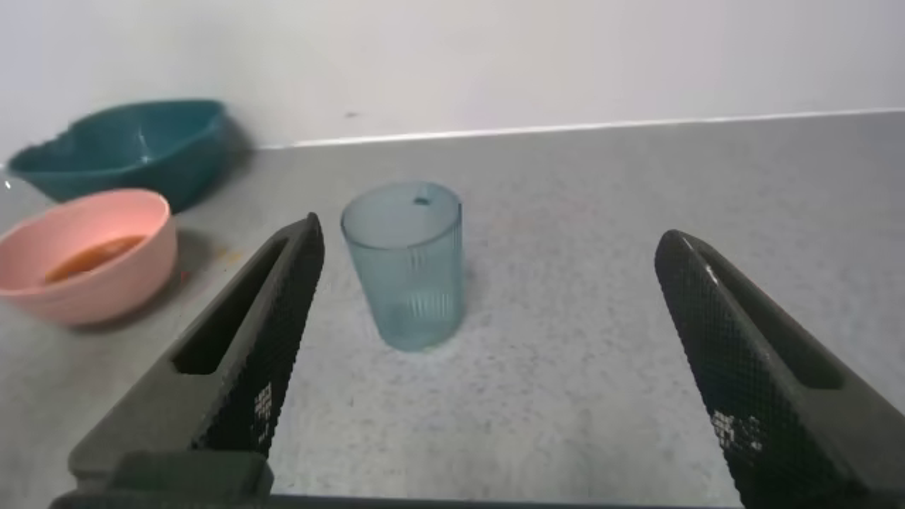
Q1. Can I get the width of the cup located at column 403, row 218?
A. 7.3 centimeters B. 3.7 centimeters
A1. A

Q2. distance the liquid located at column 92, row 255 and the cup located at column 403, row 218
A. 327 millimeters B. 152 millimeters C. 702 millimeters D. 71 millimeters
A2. A

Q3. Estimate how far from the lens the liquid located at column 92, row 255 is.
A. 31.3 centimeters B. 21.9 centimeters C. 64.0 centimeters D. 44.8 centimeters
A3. D

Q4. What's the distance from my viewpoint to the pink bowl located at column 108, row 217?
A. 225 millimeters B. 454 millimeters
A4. B

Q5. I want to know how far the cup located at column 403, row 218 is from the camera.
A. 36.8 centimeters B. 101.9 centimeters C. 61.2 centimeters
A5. A

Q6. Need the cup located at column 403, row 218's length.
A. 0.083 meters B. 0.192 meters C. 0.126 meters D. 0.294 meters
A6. C

